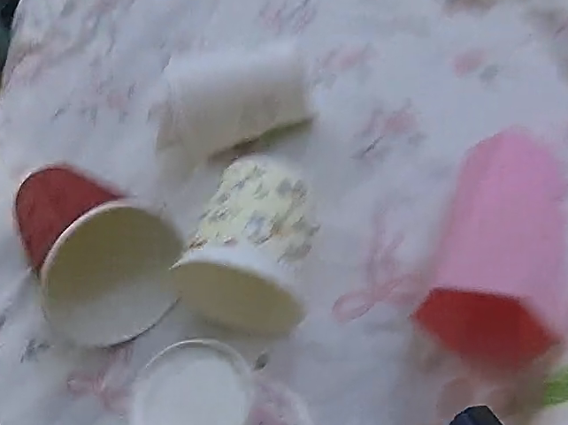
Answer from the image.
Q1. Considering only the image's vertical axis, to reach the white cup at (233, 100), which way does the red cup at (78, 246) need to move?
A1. up

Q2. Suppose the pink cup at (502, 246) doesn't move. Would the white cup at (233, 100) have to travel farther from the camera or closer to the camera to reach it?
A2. closer

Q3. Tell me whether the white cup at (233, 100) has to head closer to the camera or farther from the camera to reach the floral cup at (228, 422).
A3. closer

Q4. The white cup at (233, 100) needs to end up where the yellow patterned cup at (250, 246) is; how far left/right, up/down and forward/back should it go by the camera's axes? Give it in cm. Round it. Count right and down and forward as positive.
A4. (+1, +9, -7)

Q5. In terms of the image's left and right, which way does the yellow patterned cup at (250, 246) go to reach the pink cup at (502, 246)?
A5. right

